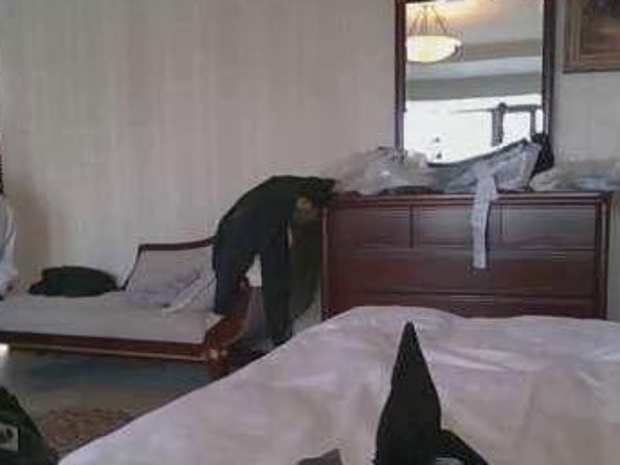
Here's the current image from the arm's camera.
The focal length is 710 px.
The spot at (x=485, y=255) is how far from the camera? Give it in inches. 110.5 in from the camera.
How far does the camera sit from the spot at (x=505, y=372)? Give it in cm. I'd say 95.2 cm.
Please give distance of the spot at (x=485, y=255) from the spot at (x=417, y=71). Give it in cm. It's about 100.0 cm.
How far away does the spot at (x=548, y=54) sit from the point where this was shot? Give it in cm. 312.3 cm from the camera.
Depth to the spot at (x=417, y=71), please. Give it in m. That's 3.328 m.
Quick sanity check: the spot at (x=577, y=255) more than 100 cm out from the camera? Yep
